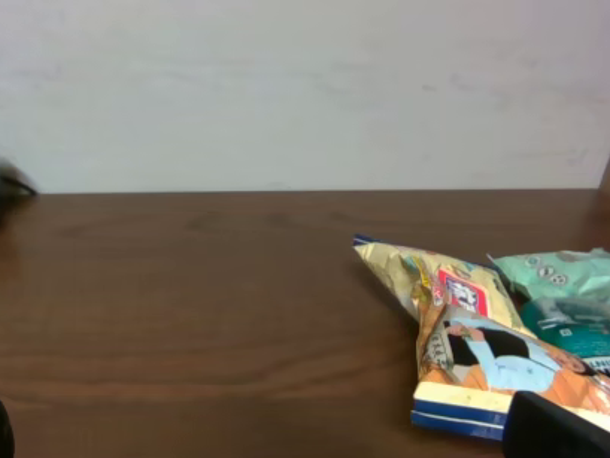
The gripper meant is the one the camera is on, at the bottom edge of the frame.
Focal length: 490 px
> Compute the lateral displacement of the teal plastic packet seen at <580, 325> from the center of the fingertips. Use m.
right 0.232 m
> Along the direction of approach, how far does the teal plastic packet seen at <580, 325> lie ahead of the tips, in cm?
22.1 cm
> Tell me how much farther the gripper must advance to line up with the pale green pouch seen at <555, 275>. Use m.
0.294 m
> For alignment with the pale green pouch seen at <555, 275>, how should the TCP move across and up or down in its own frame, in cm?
right 25.3 cm / down 10.3 cm
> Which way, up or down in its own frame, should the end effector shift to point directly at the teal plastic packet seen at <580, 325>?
down
